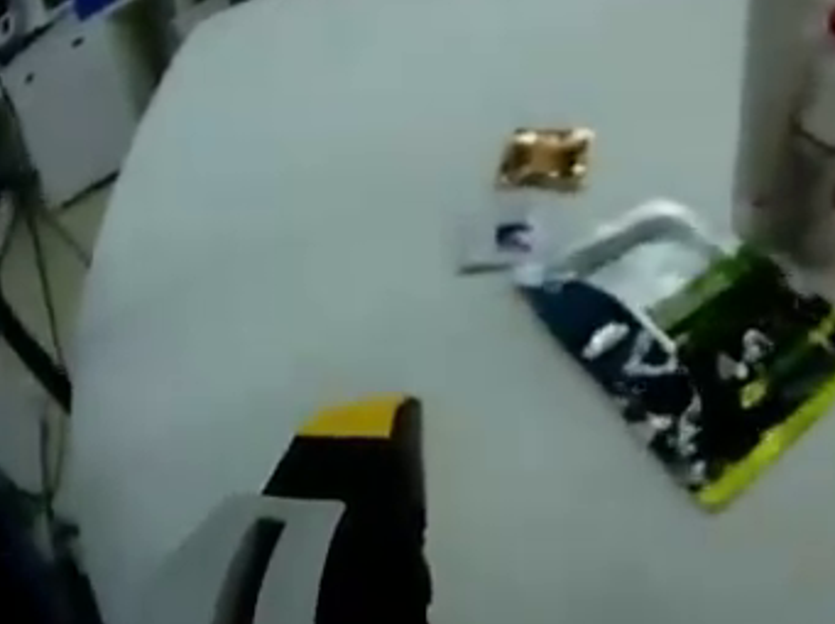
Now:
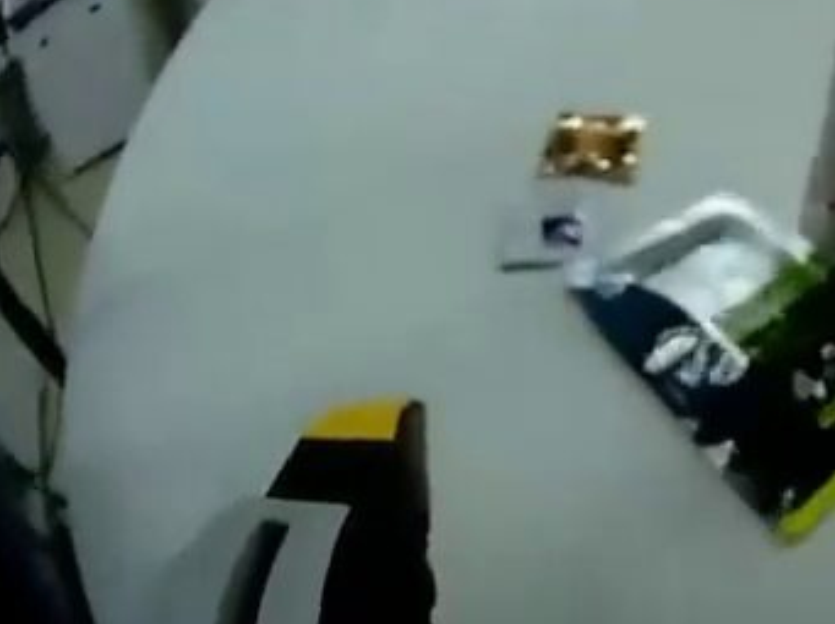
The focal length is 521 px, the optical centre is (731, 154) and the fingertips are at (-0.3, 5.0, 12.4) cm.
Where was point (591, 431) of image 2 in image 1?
[542, 418]
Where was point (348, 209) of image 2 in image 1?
[325, 226]
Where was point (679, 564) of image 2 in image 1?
[613, 531]
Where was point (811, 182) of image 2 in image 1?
[736, 183]
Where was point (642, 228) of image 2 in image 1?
[587, 232]
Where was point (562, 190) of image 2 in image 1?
[515, 200]
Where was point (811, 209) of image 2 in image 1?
[738, 207]
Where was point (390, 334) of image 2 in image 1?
[363, 336]
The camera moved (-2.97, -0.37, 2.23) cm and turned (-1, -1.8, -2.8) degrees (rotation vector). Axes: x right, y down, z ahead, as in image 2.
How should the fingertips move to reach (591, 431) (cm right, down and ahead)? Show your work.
Same point in image 1: (542, 418)
Lens distortion: too large to triangulate
Depth by eye ~ 17.9 cm
Right of the camera ~ -5.5 cm
Down from the camera ~ 10.9 cm
From the fingertips = (right, down, depth) - fingertips = (-5.5, 10.9, 17.9) - (-0.3, 5.0, 12.4) = (-5.2, 5.9, 5.5) cm
Between the fingers? no
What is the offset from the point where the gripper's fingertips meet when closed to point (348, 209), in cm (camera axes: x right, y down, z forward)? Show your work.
Same point in image 1: (325, 226)
Lens distortion: too large to triangulate
Depth by eye ~ 25.0 cm
Right of the camera ~ -23.0 cm
Down from the camera ~ 3.3 cm
From the fingertips = (right, down, depth) - fingertips = (-23.0, 3.3, 25.0) - (-0.3, 5.0, 12.4) = (-22.7, -1.7, 12.6) cm
Between the fingers? no
